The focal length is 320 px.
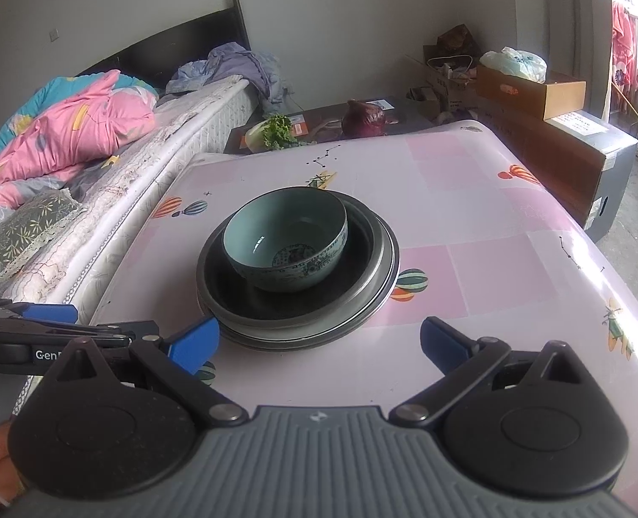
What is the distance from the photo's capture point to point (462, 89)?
4.320ft

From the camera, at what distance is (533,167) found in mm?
857

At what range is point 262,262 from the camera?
12.58 inches

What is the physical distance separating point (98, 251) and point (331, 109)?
0.754m

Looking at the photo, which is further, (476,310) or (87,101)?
(87,101)

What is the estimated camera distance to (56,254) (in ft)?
1.216

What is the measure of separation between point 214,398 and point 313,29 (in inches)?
77.66

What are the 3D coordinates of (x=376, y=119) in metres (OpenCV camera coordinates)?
(0.125, -0.300, 0.630)

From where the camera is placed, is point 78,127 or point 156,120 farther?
point 156,120

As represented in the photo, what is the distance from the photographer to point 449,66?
4.413 ft

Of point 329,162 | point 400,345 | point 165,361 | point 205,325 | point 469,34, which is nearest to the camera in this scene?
point 165,361

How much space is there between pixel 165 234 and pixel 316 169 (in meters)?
0.264

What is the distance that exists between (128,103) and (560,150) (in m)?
1.386

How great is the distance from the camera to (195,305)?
12.83 inches

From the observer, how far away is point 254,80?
4.413 feet

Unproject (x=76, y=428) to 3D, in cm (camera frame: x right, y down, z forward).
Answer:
(-4.7, 3.4, 4.1)

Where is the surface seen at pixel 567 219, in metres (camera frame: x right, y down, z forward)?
(0.328, -0.049, 0.322)

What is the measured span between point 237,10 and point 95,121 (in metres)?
1.293

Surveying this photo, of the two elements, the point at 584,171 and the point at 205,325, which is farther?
the point at 584,171

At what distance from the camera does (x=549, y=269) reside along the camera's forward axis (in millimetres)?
271

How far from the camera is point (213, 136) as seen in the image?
104.7 cm

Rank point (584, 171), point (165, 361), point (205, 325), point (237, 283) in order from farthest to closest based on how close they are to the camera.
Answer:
point (584, 171), point (237, 283), point (205, 325), point (165, 361)

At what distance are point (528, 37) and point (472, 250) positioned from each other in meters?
1.405
